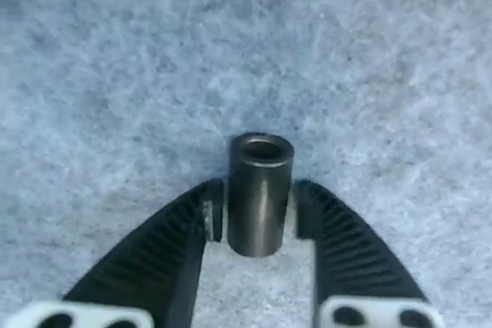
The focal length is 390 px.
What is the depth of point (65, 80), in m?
0.111
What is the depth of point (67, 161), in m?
0.123
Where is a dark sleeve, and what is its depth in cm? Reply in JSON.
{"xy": [261, 173], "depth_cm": 10.5}
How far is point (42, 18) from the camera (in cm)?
10.4
